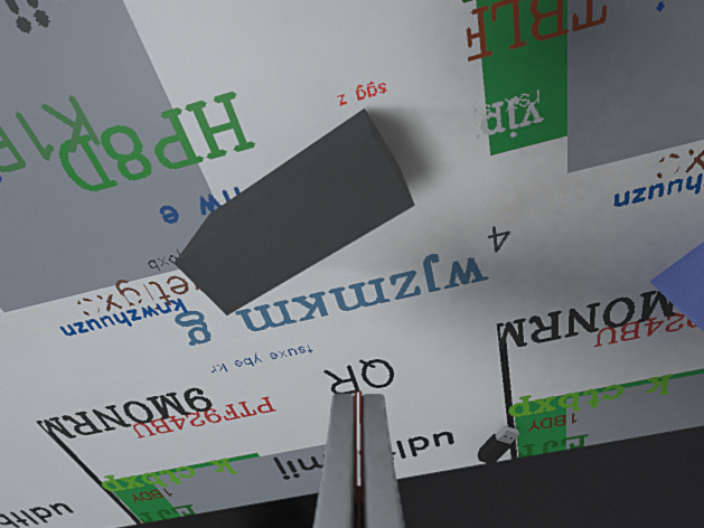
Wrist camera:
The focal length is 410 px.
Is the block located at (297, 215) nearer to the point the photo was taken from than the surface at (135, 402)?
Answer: yes
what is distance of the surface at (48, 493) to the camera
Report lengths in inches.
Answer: 13.3 in
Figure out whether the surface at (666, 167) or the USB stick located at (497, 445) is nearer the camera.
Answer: the surface at (666, 167)
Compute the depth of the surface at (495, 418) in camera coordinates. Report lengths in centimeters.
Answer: 30.0 cm
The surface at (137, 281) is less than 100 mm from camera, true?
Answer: no
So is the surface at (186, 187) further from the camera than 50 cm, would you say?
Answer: no
